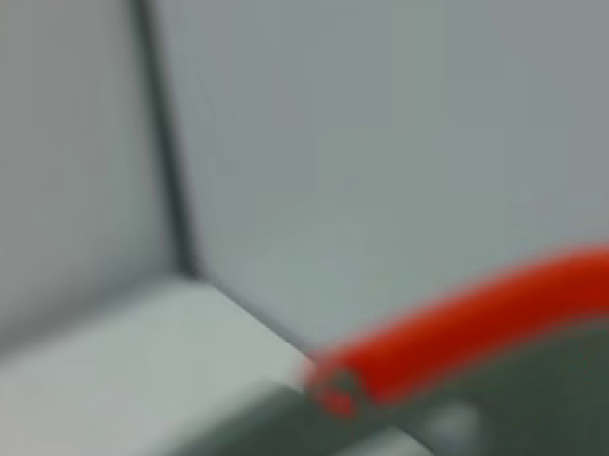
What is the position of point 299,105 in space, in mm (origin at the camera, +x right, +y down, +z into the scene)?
(-3, -66, 644)

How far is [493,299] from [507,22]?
13.2 cm

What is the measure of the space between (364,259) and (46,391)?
0.209m

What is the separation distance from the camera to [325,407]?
14.95 inches

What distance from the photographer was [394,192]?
0.597m

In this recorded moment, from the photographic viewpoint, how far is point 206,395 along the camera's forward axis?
2.257 ft

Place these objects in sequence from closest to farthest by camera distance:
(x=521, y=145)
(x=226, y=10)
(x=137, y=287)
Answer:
(x=521, y=145) < (x=226, y=10) < (x=137, y=287)

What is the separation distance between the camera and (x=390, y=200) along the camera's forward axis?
1.972ft

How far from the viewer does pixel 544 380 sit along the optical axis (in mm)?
431

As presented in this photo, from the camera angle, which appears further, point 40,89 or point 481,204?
point 40,89

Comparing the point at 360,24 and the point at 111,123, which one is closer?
the point at 360,24

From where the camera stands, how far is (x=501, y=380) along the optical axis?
0.420 m

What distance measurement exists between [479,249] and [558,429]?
0.127m

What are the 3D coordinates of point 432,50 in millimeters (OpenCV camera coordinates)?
(57, -79, 533)

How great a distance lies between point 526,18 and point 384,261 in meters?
0.190

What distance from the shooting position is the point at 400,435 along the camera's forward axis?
40.2 centimetres

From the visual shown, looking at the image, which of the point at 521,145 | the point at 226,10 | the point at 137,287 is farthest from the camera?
the point at 137,287

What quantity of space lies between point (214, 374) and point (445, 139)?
9.23 inches

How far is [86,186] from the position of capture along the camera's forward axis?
72.8 cm

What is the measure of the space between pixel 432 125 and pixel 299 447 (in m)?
0.219

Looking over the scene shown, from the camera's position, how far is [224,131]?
715 mm

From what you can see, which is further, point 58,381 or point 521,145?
point 58,381

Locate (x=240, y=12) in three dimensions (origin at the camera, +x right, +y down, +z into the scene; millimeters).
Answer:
(-35, -118, 657)
